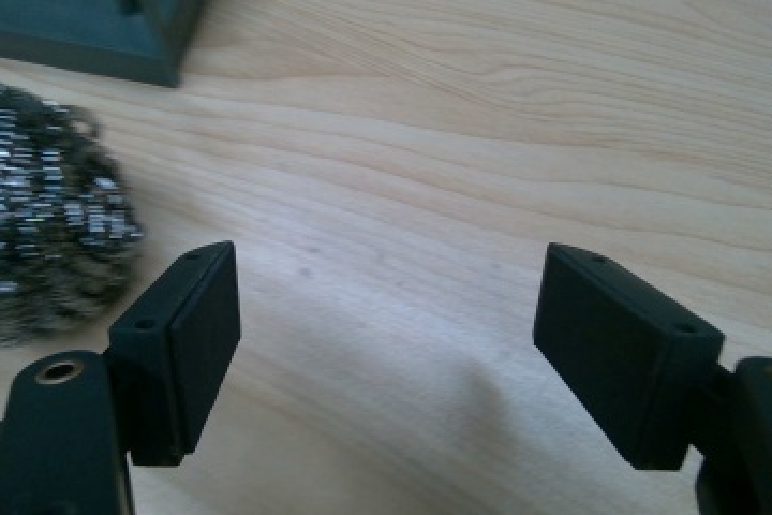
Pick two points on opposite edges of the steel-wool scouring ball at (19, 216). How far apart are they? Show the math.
True span: about 6.0 cm
Edges: (19, 91), (19, 342)
Apparent span = 342 - 91 = 251 px
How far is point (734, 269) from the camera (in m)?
0.136
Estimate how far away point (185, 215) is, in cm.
14.6
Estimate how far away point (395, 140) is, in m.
0.160
